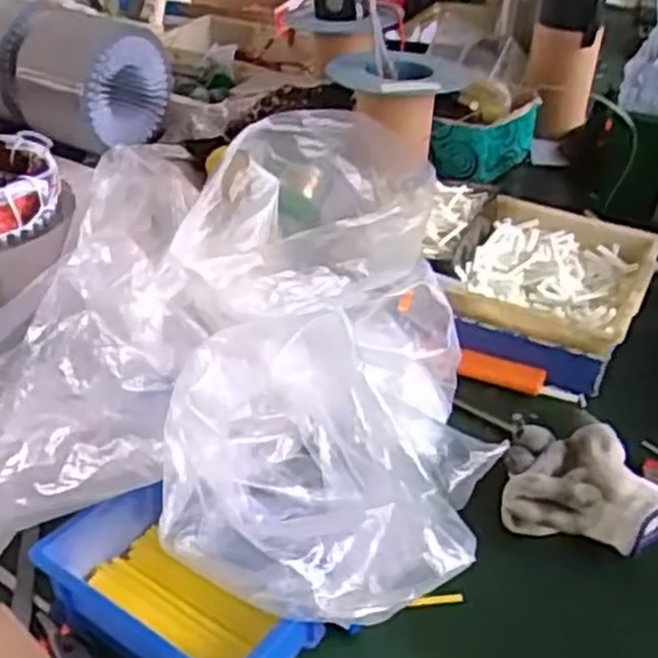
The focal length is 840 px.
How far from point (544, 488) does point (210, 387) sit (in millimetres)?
243

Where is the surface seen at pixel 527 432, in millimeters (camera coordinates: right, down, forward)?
(139, 73, 590)

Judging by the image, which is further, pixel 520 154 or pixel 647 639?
pixel 520 154

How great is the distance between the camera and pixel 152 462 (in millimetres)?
488

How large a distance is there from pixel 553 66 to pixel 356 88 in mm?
355

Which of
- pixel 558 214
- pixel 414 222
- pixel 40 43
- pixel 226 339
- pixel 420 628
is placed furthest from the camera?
pixel 40 43

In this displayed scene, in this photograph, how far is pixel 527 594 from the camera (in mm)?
522

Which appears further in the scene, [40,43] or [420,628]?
[40,43]

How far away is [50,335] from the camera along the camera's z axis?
1.450 feet

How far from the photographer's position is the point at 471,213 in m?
0.776

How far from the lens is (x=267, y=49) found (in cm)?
134.4

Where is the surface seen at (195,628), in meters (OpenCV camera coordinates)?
(-0.077, 0.173, 0.477)

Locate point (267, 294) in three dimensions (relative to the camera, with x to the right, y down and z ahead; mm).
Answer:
(-42, -24, 579)

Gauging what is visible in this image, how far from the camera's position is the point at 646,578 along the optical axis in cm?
53.2

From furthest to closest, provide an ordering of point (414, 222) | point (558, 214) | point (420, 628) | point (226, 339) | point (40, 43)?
point (40, 43)
point (558, 214)
point (414, 222)
point (420, 628)
point (226, 339)

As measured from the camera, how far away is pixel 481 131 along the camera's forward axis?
39.57 inches

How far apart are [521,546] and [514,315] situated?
202 mm

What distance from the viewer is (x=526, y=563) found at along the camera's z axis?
54.2 centimetres

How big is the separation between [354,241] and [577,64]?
658mm

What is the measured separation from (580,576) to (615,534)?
3.5cm

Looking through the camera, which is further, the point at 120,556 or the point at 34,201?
the point at 34,201

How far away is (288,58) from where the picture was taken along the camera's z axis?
1272mm

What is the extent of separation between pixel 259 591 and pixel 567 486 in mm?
228
